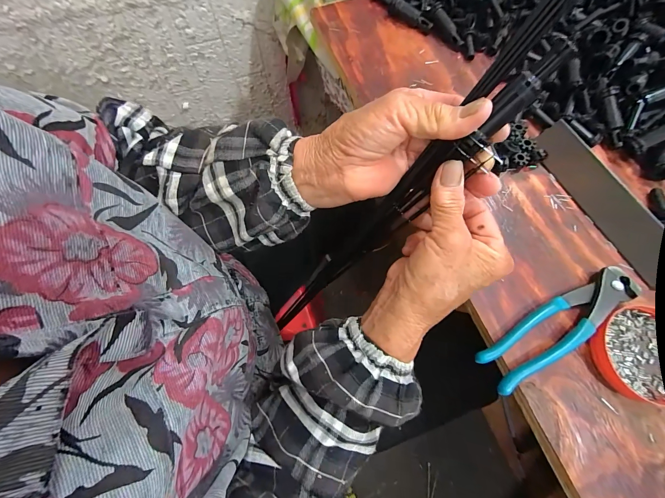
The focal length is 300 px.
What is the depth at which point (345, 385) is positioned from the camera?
0.202 m

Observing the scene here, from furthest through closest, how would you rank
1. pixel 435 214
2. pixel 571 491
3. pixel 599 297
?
pixel 599 297
pixel 571 491
pixel 435 214

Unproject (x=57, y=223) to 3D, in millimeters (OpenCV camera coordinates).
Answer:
(-139, -13, 150)

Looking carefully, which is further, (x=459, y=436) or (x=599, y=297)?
(x=459, y=436)

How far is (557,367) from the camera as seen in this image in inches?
10.33

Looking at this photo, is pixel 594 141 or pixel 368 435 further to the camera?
pixel 594 141

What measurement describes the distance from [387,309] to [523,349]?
0.465ft

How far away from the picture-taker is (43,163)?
0.153m

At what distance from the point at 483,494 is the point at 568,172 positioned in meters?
1.016

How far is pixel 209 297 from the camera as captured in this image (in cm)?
20.8

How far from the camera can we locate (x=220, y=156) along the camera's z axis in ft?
0.725

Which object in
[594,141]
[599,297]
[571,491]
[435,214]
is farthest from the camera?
[594,141]

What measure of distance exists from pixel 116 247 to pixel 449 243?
20.6 centimetres

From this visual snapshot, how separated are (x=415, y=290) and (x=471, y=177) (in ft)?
0.306

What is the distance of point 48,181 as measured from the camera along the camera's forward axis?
0.508 feet

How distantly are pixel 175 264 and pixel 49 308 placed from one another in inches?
2.76

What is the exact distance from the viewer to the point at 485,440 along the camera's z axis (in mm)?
953

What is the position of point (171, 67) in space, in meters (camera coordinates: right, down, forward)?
(-0.346, -0.391, 0.641)

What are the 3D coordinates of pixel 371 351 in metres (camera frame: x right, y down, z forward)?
(0.029, 0.076, 0.218)

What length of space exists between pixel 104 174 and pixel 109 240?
1.68 inches

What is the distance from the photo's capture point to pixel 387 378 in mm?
210

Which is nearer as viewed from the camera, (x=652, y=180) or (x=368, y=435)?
(x=368, y=435)

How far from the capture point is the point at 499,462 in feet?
3.019
